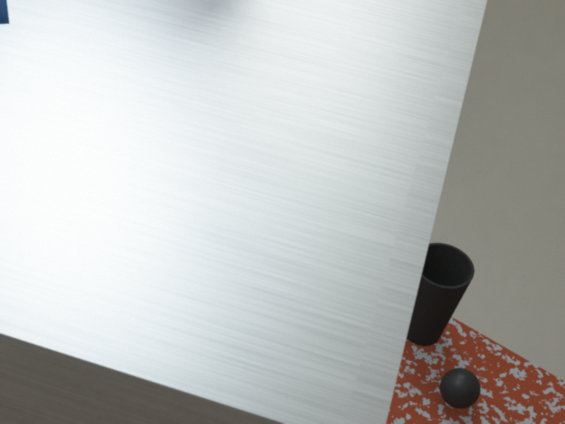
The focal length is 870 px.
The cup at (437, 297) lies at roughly 36.2 inches from the camera.
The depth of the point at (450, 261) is 37.9 inches.
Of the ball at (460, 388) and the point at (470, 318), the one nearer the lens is the ball at (460, 388).
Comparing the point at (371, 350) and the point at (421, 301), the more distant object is the point at (421, 301).
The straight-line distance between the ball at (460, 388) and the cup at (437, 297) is 3.8 inches.
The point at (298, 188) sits 11.4 inches from the camera.
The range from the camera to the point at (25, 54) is 12.8 inches.
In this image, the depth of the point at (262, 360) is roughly 9.3 inches.
